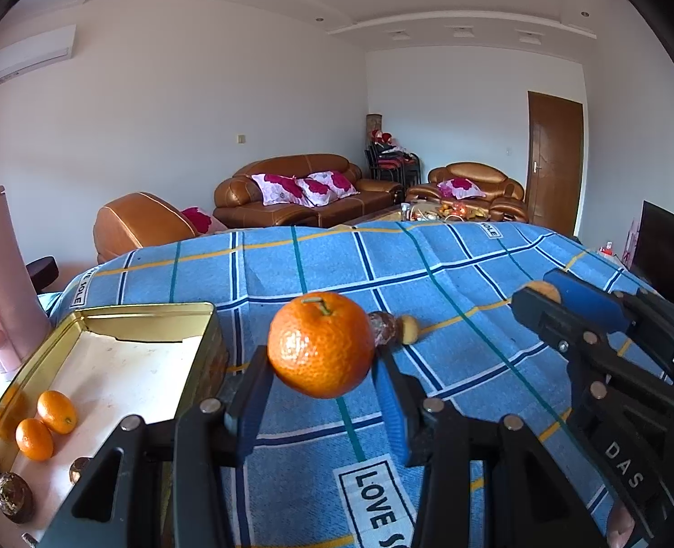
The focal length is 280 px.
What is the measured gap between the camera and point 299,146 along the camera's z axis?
313.0 centimetres

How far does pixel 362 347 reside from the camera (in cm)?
10.2

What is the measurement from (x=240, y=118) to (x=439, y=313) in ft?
9.50

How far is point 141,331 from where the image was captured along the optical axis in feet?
0.75

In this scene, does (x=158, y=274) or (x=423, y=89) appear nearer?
(x=158, y=274)

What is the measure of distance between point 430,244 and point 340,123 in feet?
12.71

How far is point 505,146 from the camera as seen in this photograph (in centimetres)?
313.6

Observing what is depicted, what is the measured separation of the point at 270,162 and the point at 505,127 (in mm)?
3276

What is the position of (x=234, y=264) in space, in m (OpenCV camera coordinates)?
(-0.121, -0.012, 0.313)

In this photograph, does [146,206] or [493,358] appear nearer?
[493,358]

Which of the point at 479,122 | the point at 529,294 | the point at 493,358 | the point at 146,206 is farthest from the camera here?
the point at 479,122

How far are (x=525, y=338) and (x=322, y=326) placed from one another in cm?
25.5

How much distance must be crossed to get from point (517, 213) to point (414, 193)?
4.223ft

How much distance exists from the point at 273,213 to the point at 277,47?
7.384 ft

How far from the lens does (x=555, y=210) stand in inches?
121.03

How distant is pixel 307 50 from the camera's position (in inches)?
107.58

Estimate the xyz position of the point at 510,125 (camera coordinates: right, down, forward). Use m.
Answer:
(2.517, -2.138, 2.970)

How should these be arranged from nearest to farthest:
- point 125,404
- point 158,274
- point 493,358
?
point 125,404
point 493,358
point 158,274

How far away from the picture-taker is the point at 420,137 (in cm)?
375.8

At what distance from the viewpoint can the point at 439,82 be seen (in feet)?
10.70

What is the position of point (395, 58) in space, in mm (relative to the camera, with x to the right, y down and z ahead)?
(996, -3491, 3407)

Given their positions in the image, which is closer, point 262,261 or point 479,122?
point 262,261

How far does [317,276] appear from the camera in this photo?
0.31 meters
